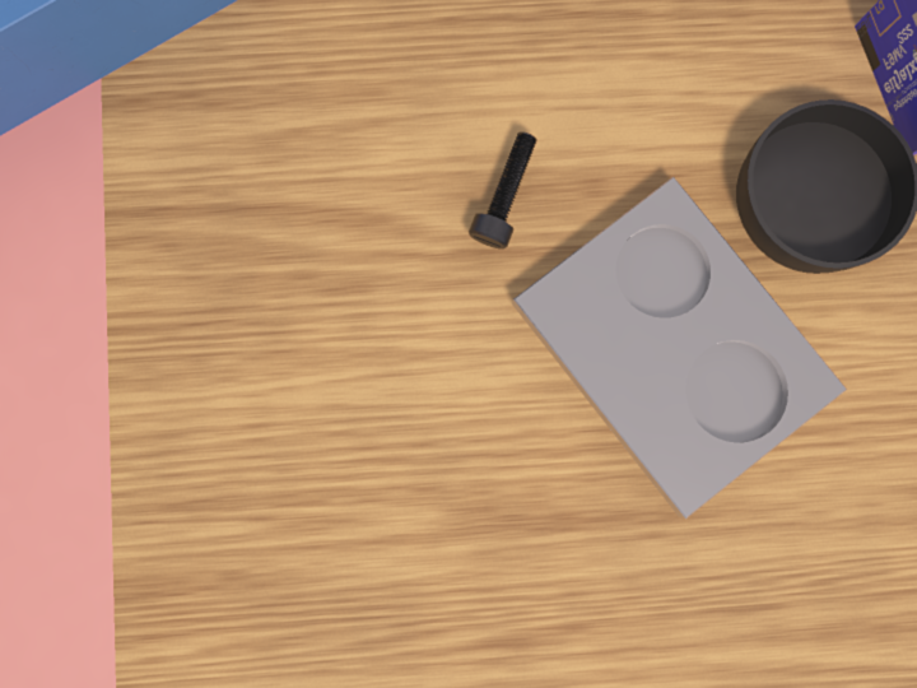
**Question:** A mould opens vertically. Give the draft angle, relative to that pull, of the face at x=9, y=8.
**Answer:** 90 deg.

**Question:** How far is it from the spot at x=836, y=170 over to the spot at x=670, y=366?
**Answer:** 9.8cm.

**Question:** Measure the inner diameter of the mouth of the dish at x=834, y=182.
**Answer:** 5.7cm.

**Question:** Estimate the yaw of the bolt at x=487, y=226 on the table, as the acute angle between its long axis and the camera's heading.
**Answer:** 17 deg.

